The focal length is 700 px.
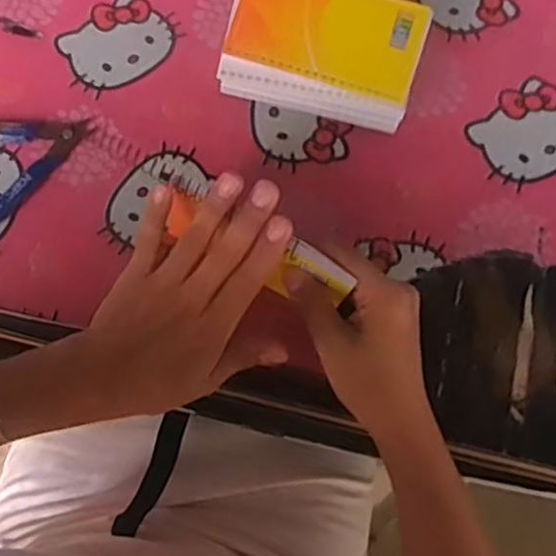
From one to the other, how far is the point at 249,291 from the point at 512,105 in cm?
27.1

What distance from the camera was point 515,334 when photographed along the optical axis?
51.0cm

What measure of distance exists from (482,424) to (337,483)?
20.2cm

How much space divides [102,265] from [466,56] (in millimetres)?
323

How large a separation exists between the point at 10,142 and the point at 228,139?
16.4 cm

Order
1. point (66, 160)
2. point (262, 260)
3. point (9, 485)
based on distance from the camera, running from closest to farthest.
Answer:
point (262, 260), point (66, 160), point (9, 485)

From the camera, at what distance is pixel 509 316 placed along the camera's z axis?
51.3 centimetres

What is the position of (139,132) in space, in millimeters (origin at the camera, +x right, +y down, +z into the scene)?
(-105, -109, 522)

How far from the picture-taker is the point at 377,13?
514 mm

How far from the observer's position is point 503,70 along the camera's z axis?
566 mm

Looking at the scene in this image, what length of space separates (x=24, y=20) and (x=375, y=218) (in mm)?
315

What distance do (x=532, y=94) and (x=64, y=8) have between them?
369mm

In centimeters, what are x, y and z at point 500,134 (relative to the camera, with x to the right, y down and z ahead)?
(16.4, -10.6, 54.8)

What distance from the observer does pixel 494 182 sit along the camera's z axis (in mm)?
540

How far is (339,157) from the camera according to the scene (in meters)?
0.54

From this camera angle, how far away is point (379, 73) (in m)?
0.50

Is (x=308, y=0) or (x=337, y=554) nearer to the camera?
(x=308, y=0)

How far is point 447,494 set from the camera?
1.389 feet

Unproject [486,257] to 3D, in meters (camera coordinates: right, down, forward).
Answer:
(0.148, -0.014, 0.521)

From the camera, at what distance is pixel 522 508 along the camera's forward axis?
1403 millimetres

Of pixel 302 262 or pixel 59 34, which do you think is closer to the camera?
pixel 302 262

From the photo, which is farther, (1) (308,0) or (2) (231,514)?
(2) (231,514)

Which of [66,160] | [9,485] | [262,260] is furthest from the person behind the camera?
[9,485]
